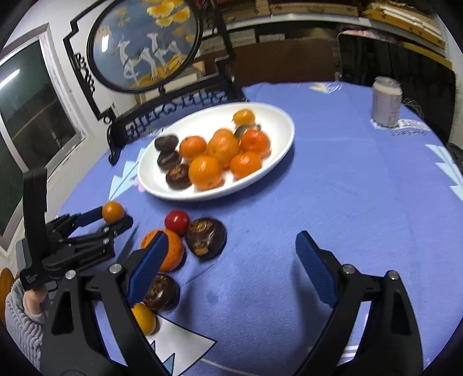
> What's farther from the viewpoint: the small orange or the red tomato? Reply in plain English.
Ranking the small orange and the red tomato by depth, the farther comes out as the red tomato.
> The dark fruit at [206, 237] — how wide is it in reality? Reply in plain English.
Side to side, the width of the dark fruit at [206, 237] is about 4.0 centimeters.
